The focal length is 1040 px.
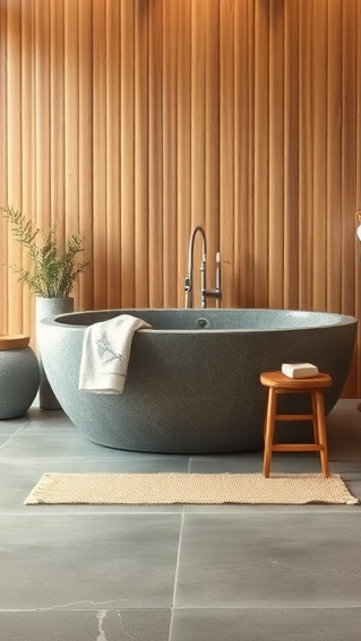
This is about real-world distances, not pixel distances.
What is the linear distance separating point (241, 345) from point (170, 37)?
2.37 m

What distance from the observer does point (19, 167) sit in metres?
6.03

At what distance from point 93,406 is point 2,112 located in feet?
7.29

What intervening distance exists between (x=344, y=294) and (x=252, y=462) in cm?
184

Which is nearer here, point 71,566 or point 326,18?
point 71,566

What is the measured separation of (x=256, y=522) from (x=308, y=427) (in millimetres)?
1237

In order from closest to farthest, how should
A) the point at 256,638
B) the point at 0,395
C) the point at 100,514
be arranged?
the point at 256,638, the point at 100,514, the point at 0,395

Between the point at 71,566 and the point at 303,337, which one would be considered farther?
the point at 303,337

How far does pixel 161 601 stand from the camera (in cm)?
268

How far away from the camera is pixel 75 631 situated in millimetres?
2475

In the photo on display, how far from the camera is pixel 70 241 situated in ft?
19.7

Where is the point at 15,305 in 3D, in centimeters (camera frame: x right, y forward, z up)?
(-96, 605, 8)

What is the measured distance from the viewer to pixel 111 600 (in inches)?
106

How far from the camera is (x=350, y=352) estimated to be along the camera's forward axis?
468 centimetres

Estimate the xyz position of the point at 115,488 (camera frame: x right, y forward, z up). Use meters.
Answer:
(-0.24, 3.93, -0.64)

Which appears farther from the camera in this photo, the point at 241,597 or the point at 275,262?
the point at 275,262

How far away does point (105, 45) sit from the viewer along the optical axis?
598cm

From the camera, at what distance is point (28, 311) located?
605 centimetres

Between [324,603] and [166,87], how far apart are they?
393cm

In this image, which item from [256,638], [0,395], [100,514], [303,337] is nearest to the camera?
[256,638]

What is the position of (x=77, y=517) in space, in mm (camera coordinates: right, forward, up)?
(-353, 3564, -676)

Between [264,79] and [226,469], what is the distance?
260 centimetres

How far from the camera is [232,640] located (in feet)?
7.92
